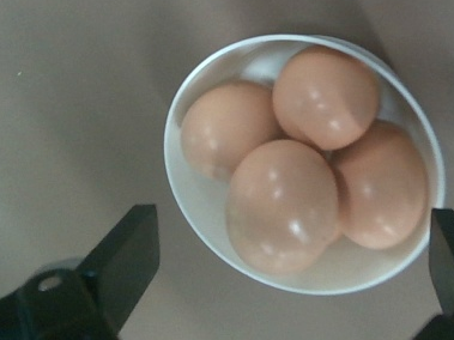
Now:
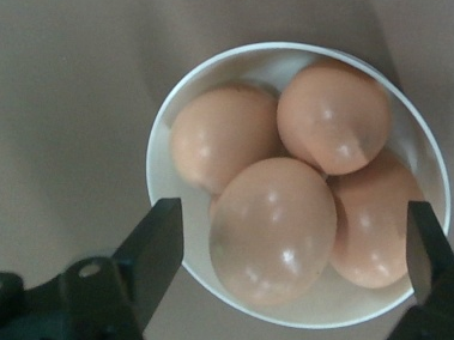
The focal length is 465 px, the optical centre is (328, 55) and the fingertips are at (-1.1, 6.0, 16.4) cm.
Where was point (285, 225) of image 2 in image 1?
[288, 200]
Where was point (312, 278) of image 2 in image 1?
[320, 244]
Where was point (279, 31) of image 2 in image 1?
[270, 25]
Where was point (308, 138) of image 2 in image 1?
[300, 119]
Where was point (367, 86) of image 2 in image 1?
[351, 66]
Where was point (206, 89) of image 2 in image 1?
[208, 87]
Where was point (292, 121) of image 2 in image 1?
[285, 106]
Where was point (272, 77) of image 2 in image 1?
[265, 68]
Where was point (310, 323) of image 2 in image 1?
[330, 289]
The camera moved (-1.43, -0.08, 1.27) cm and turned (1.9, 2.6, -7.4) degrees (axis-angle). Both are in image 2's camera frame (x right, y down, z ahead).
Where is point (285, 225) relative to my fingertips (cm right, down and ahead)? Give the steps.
Match in image 1: (288, 200)
Lens distortion: small
Corrected for the turn = (288, 200) rotated by (-1.9, -2.6, 7.4) degrees = (246, 210)
Shift in x = 246 - 285 = -39 px
Pixels from centre = 246 - 328 = -82 px
Depth = (focal length * move right - pixels from centre * move ahead) / shift = (465 * (-1.43) - (-82) * 1.27) / (-39) = (-664.95 - (-104.14)) / (-39) = -560.81 / (-39) = 14.4 cm
Right of the camera = (x - centre x) * depth / focal length = (285 - 328) * 14.4 / 465 = -1.3 cm
Down from the camera = (y - centre y) * depth / focal length = (225 - 55) * 14.4 / 465 = 5.3 cm
From the fingertips = (right, down, depth) - fingertips = (-1.3, 5.3, 14.4) - (-1.1, 6.0, 16.4) = (-0.2, -0.7, -2.0) cm
Between the fingers? yes
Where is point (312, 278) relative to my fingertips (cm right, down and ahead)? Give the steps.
Match in image 1: (320, 244)
Lens distortion: small
Corrected for the turn = (320, 244) rotated by (-1.9, -2.6, 7.4) degrees = (273, 259)
Shift in x = 273 - 312 = -39 px
Pixels from centre = 273 - 328 = -55 px
Depth = (focal length * move right - pixels from centre * move ahead) / shift = (465 * (-1.43) - (-55) * 1.27) / (-39) = (-664.95 - (-69.85)) / (-39) = -595.1 / (-39) = 15.3 cm
Right of the camera = (x - centre x) * depth / focal length = (312 - 328) * 15.3 / 465 = -0.5 cm
Down from the camera = (y - centre y) * depth / focal length = (278 - 55) * 15.3 / 465 = 7.3 cm
From the fingertips = (right, down, depth) - fingertips = (-0.5, 7.3, 15.3) - (-1.1, 6.0, 16.4) = (0.6, 1.3, -1.1) cm
Between the fingers? maybe
